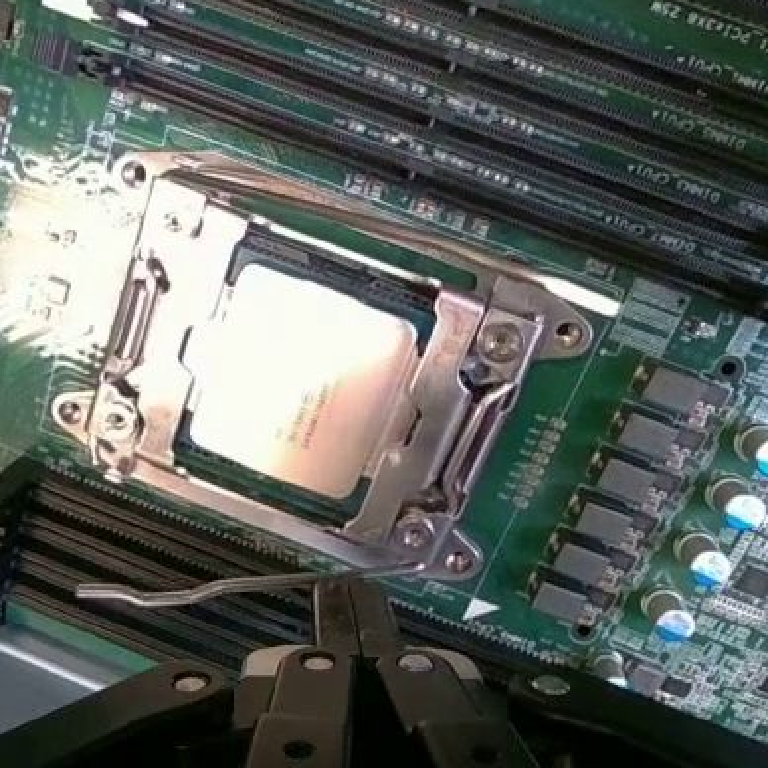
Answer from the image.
For someone behind the camera facing the same way, is the motherboard at <30, 208> on their right-hand side? No
If this photo were placed immediately to the left of another photo, would the motherboard at <30, 208> be closer to the join than to this photo's outer edge? No
